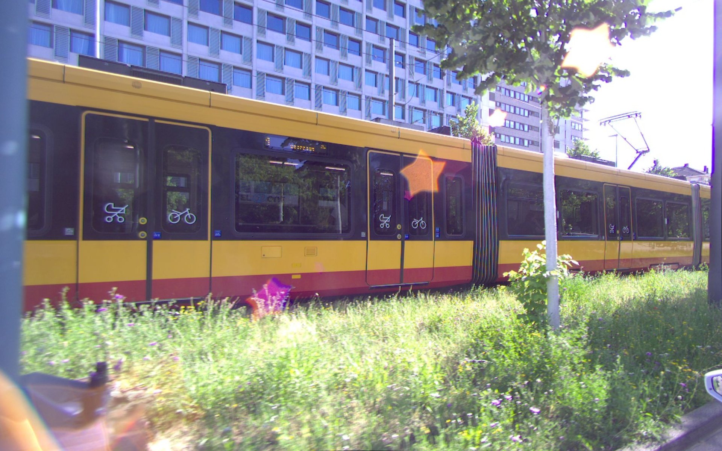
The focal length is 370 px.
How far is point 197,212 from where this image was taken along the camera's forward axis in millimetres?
5676

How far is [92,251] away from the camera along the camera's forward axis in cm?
464

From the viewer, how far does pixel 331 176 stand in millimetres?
6301

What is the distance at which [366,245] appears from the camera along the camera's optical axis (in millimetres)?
6547

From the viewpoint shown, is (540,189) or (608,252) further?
(608,252)

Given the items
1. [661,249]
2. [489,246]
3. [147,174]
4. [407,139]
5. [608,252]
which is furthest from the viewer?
[661,249]

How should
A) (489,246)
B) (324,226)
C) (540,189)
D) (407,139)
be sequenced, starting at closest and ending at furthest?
(540,189)
(324,226)
(407,139)
(489,246)

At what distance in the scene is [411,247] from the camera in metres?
7.08

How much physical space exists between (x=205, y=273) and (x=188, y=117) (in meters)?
2.13

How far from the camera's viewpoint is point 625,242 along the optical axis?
1114 cm

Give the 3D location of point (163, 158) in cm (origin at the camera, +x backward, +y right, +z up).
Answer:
(-509, -276, 92)

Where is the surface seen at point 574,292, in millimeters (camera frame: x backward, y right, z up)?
(-7002, 3991, -1172)

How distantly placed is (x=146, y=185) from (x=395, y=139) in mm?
4156

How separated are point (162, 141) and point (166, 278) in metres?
1.78

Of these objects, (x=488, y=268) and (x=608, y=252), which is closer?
(x=488, y=268)

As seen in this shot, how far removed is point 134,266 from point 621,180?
12.7m

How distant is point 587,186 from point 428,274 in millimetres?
6085

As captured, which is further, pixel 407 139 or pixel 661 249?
pixel 661 249

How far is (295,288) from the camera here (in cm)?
597

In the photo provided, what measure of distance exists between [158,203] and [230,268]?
4.26 feet

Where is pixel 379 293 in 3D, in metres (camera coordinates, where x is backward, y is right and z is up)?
(-7.74, 0.32, -1.31)

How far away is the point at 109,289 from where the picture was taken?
472 centimetres

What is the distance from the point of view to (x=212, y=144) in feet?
17.6
